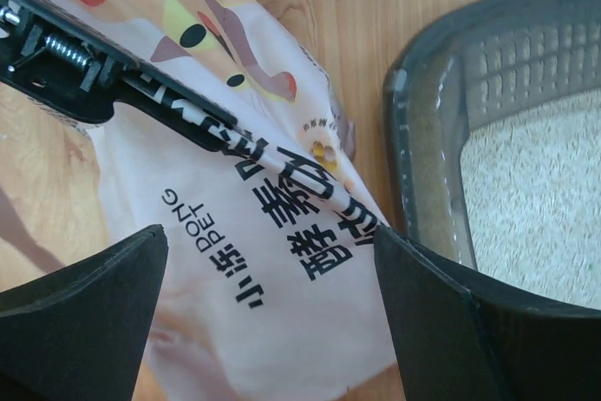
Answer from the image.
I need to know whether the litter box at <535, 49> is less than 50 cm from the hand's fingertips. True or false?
true
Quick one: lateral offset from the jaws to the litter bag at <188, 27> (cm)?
About 2.8 cm to the left.
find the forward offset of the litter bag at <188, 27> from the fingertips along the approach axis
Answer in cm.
It's 6.6 cm.
